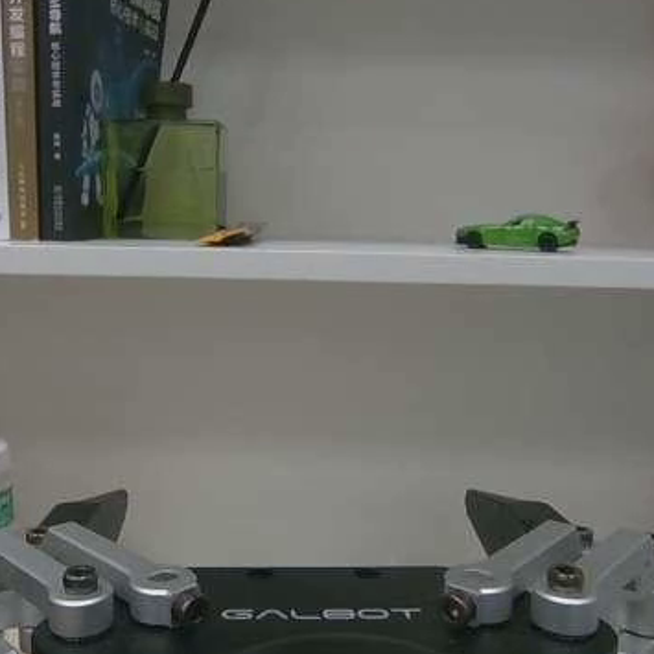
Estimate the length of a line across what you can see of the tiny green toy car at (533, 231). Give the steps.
Real size ≈ 8.1 cm
Edges: (458, 228), (579, 234)
Apparent size = √((579 - 458)² + (234 - 228)²) = 121 px
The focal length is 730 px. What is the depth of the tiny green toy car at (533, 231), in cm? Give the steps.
Distance = focal length × real size / apparent size = 730 × 8.1 / 121 = 48.9 cm
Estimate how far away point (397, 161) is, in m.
0.67
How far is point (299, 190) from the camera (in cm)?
67.3
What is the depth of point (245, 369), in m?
0.70
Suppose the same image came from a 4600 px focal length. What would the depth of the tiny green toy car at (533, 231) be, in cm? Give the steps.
Distance = focal length × real size / apparent size = 4600 × 8.1 / 121 = 307.9 cm
